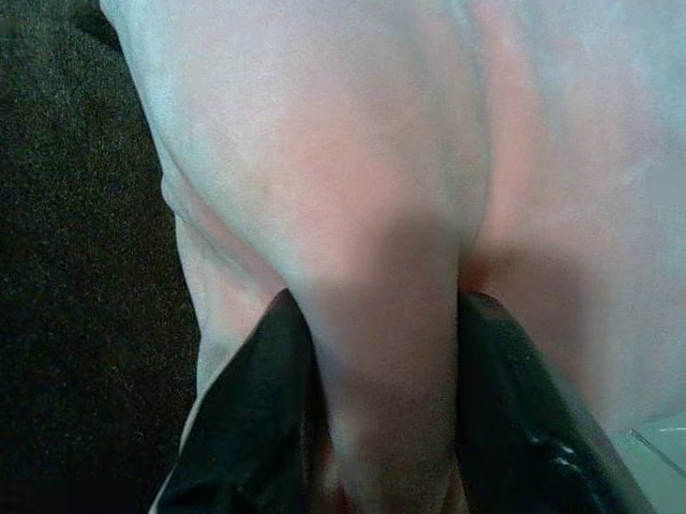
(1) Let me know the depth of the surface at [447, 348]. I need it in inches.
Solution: 2.9 in
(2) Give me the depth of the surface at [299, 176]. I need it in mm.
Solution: 70 mm
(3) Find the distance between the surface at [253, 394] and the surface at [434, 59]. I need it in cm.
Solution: 6.5 cm
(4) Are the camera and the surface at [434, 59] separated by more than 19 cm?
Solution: no
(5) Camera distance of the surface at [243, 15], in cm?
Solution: 7.4 cm
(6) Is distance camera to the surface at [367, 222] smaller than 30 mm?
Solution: no
